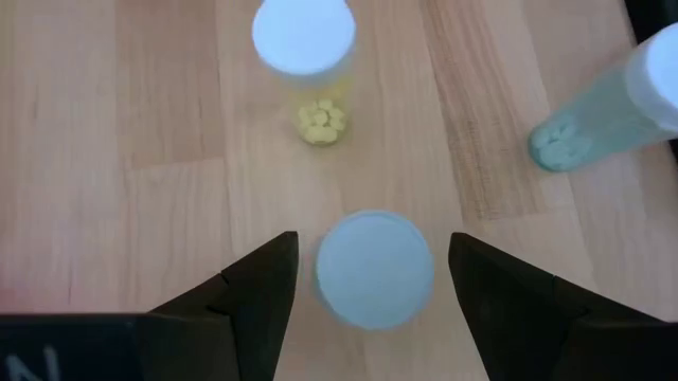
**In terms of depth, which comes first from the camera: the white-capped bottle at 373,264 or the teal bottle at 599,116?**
The white-capped bottle.

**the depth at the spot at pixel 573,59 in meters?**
Approximately 0.153 m.

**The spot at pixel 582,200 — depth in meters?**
Approximately 0.141 m.

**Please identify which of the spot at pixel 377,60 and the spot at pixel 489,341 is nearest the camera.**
The spot at pixel 489,341.

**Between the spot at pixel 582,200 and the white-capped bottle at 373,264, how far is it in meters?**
Approximately 0.114 m.

